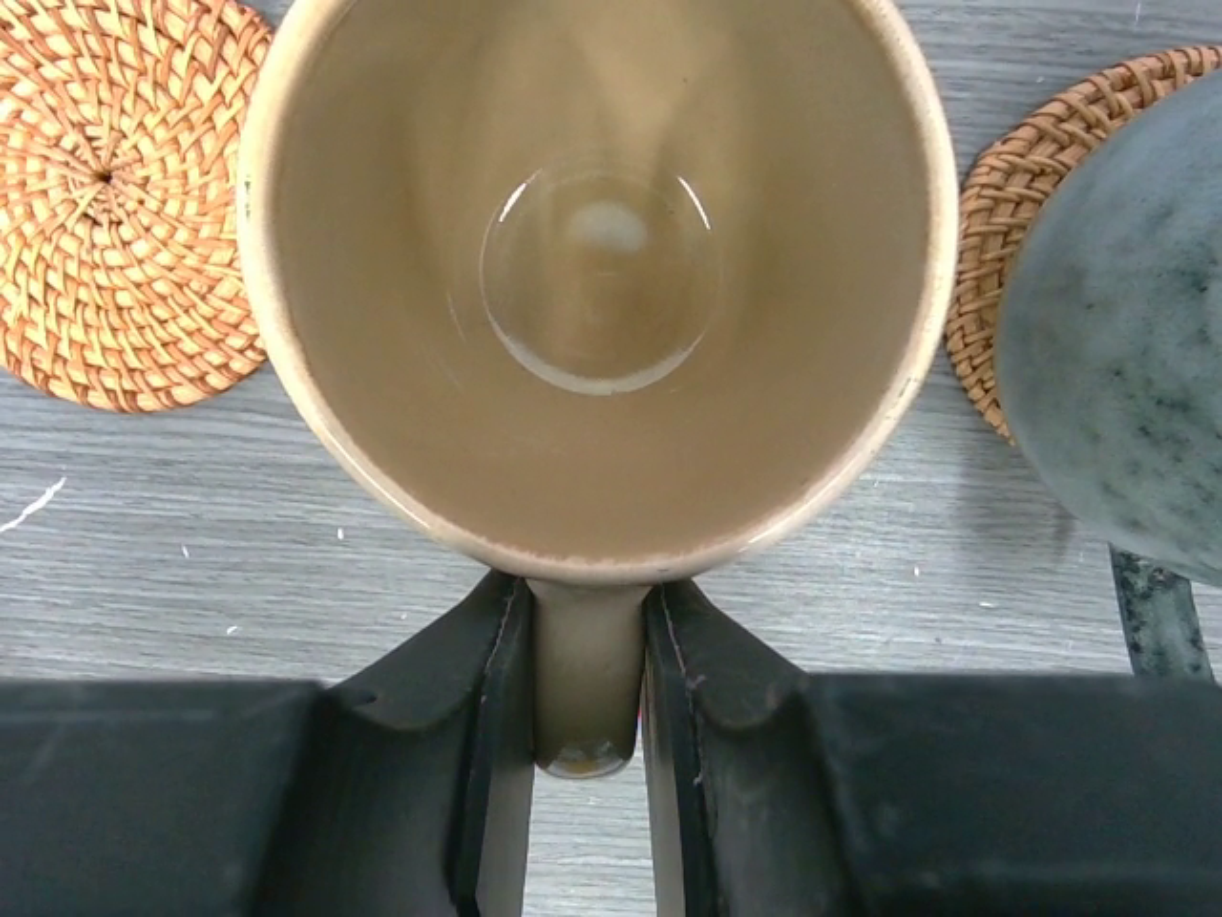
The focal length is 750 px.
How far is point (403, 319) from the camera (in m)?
0.121
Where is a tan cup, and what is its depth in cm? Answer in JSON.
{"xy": [596, 268], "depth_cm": 15.2}
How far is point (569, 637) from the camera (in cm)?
11.0
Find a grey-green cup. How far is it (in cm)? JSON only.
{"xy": [1127, 363], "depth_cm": 11.5}
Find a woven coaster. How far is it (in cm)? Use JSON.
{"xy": [1003, 230], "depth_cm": 17.4}
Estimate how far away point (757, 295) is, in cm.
13.3
